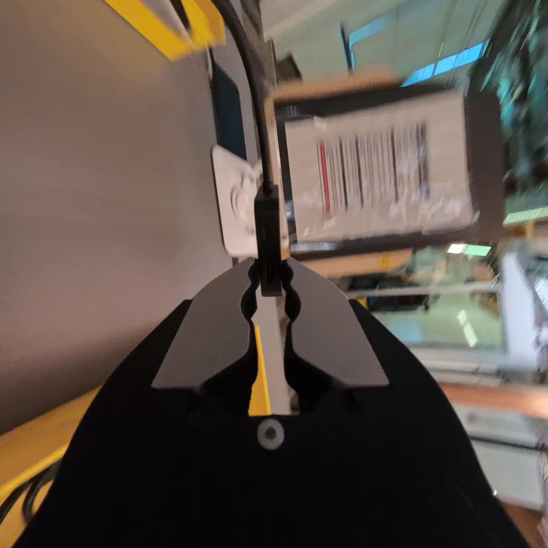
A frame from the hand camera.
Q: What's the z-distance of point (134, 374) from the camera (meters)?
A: 0.067 meters.
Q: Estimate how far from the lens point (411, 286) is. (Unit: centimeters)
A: 378.9 centimeters.
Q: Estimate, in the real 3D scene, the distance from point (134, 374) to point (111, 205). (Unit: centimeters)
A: 29.0 centimeters.
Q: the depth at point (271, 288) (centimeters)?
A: 13.3 centimeters.
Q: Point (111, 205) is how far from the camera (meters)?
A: 0.282 meters.
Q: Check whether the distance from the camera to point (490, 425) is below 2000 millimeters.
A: No.
